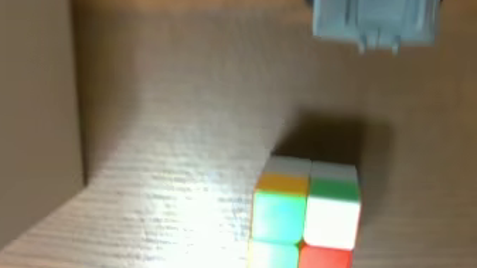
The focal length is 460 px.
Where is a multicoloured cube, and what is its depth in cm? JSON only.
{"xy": [306, 206], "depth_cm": 21.2}
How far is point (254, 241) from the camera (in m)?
0.220
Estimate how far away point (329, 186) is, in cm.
22.4
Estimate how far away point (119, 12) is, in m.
0.243
